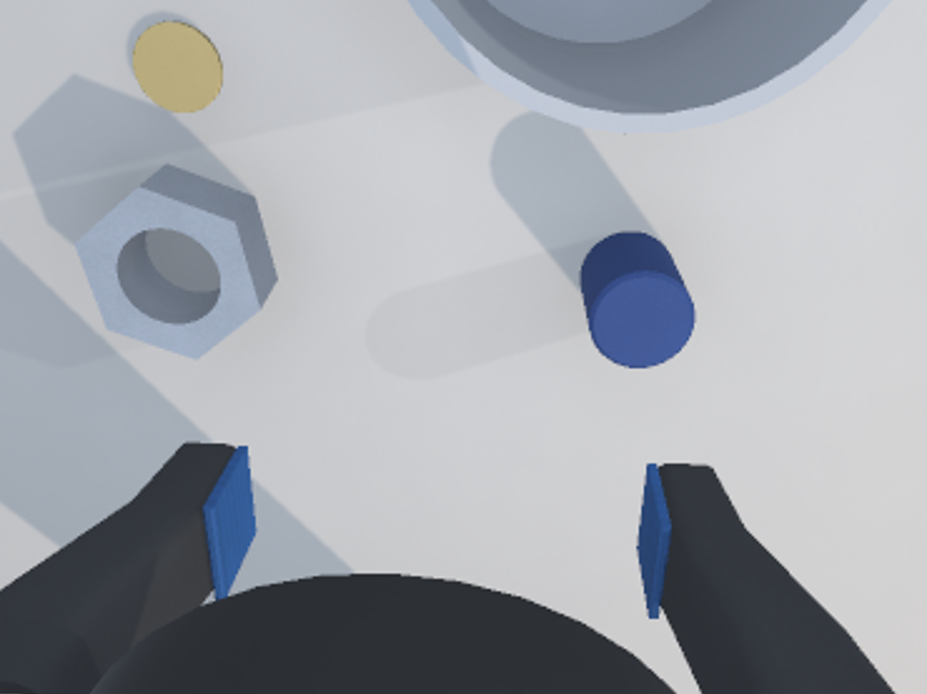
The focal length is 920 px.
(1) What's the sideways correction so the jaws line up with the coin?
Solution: left 6.8 centimeters
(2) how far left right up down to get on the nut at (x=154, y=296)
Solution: left 8.1 centimeters, up 0.3 centimeters
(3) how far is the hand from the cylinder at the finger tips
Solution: 8.0 centimeters
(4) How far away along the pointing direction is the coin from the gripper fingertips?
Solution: 9.3 centimeters
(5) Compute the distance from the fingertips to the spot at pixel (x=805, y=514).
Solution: 16.2 centimeters
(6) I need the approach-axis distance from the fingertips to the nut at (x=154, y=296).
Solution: 8.6 centimeters
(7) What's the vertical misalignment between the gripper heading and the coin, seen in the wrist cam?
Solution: up 5.7 centimeters
